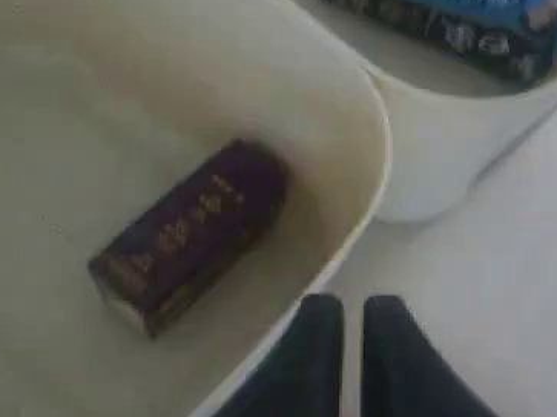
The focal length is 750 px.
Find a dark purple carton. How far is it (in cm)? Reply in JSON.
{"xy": [191, 236], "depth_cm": 32.4}
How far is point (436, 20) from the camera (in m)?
0.399
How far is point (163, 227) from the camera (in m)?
0.324
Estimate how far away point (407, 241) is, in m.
0.388
